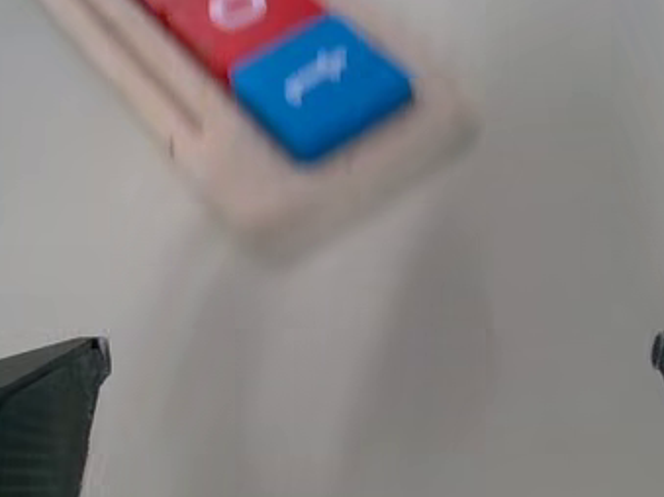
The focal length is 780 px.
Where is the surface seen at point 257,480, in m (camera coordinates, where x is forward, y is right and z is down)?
(0.143, -0.014, 0.044)

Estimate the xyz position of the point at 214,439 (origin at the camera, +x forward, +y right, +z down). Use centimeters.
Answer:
(15.0, -2.3, 3.7)

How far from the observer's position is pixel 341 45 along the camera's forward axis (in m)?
0.201

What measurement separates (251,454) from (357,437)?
0.021 metres

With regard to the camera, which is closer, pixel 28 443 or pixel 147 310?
pixel 28 443

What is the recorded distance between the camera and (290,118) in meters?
0.190

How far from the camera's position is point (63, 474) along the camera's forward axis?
0.086 metres

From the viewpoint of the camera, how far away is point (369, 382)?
152 mm

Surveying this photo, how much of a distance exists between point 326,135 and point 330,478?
0.082m

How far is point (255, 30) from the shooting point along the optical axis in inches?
8.18

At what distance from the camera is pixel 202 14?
0.705ft

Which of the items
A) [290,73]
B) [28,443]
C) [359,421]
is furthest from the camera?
[290,73]

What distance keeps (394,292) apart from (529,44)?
7.9cm

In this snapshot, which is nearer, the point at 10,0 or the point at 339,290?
the point at 339,290

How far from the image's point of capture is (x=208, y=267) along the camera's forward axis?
0.574 ft

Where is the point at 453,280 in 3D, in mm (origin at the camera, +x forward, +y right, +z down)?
(162, 25, 7)

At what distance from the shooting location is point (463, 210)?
0.172 meters

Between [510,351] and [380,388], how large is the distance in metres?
0.027

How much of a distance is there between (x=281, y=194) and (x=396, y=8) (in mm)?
66

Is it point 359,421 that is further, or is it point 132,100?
point 132,100

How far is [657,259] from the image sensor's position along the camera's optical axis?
15.6 centimetres

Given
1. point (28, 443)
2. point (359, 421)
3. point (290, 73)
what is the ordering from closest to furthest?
point (28, 443) → point (359, 421) → point (290, 73)

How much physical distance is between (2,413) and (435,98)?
141 mm
